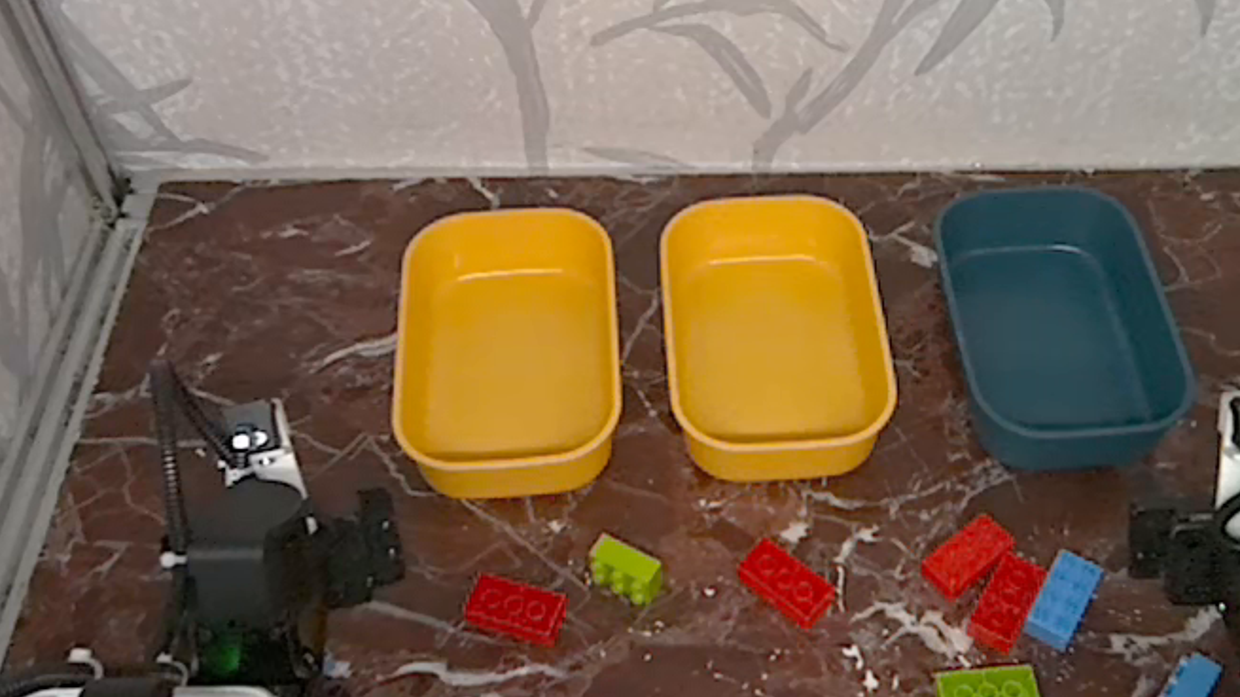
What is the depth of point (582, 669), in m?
0.943
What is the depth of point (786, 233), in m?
1.116
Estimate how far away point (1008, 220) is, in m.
1.124
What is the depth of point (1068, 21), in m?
1.160
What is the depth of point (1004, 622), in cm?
94.4
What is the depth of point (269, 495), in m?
0.765
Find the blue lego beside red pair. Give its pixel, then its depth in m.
(1074, 580), 0.964 m
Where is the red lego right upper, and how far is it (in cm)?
(958, 561), 97.8 cm
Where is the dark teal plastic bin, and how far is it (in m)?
(1064, 332), 1.146 m
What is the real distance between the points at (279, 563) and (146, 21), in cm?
58.8
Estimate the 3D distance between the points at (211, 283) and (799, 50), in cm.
53.1
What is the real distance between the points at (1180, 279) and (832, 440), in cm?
37.0
